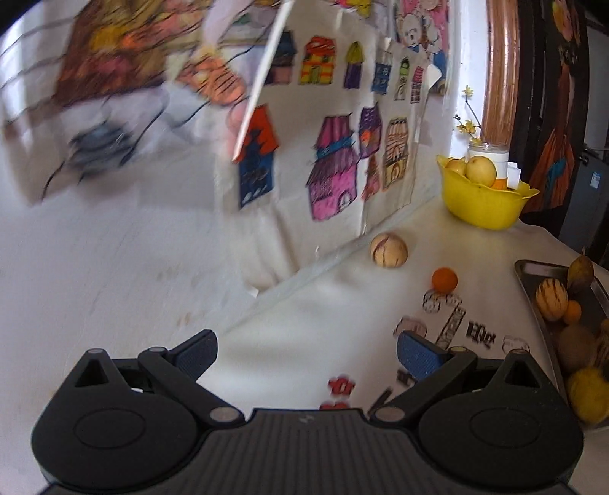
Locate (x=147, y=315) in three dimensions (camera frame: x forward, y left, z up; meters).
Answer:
(0.197, 0.127, -0.041)

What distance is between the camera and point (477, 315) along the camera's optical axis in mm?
289

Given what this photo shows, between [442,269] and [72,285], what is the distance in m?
0.371

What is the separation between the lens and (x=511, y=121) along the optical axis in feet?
1.439

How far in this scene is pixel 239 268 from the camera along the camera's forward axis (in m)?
0.231

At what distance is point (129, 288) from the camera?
0.177 m

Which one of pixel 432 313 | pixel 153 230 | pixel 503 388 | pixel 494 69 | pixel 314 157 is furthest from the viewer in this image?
pixel 494 69

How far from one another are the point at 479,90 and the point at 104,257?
27.82 inches

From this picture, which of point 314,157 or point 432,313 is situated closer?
point 314,157

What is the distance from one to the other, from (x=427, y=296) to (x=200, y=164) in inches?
11.09

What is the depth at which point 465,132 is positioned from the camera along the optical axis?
0.462 metres

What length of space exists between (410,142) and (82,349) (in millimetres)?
478

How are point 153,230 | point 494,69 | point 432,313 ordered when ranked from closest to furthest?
1. point 153,230
2. point 432,313
3. point 494,69

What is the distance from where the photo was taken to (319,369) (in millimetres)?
236

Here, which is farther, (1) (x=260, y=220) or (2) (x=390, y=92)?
(2) (x=390, y=92)

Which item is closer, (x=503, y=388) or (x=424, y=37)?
(x=503, y=388)

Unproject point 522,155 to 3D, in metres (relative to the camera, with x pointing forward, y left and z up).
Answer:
(0.613, -0.643, 0.326)

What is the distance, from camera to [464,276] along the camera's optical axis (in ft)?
1.149

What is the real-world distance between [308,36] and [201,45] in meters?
0.091

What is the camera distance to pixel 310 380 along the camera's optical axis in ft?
0.743

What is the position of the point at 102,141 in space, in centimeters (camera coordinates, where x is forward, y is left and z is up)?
(12.2, 12.1, 7.2)

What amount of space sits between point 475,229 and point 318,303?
36.1 cm

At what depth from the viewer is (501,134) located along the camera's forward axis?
466mm
